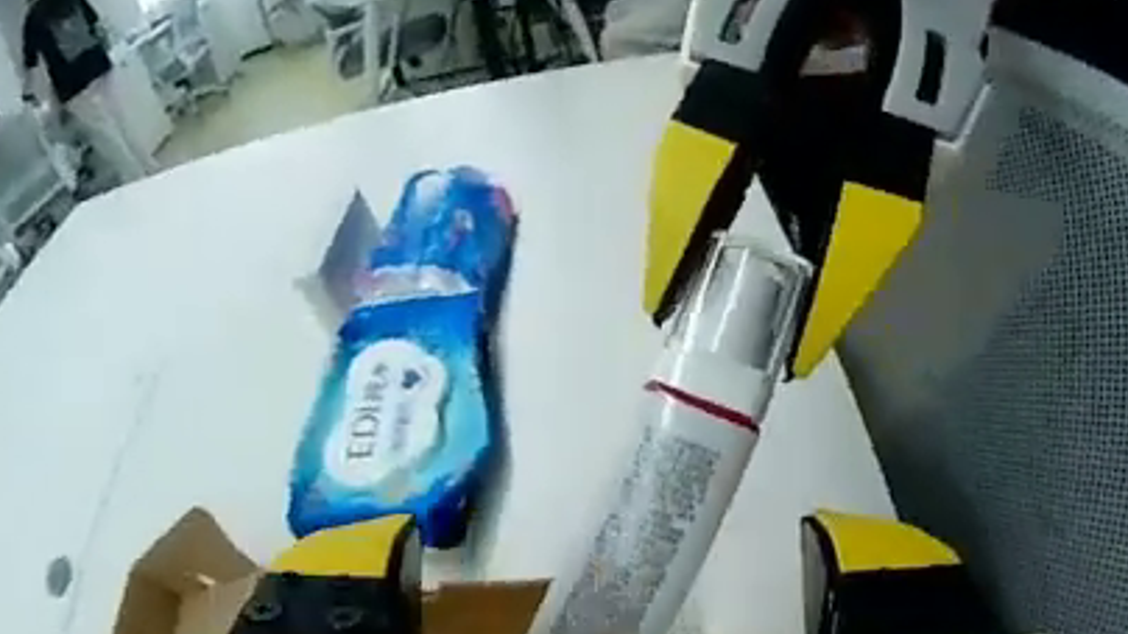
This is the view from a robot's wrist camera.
### Sweeping your eyes across this photo in one direction, from which side, left or right, should you start so that the blue soft wipes pack is seen before the white cap near (730, 311)?
left

### If a point cloud filter discards everything beyond a cutoff distance, which of the white cap near (730, 311) or the blue soft wipes pack could survive while the other is cut?
the white cap

### Reading across the image the way English is read, which one comes later, the white cap near (730, 311) or the blue soft wipes pack?
the white cap

### With +z pointing forward from the camera, does the white cap near (730, 311) have the lesser z coordinate compared with the blue soft wipes pack?
yes

